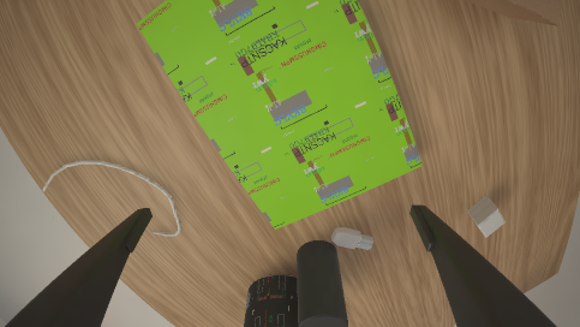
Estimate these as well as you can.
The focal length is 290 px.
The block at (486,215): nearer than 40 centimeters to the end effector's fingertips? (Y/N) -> Y
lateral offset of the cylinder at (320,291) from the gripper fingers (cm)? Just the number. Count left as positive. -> -2.5
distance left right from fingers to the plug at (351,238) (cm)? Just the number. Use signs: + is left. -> -5.6
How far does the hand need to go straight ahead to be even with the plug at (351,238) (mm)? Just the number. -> 104
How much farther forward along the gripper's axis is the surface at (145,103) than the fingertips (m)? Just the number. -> 0.115
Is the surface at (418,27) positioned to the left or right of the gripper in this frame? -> right
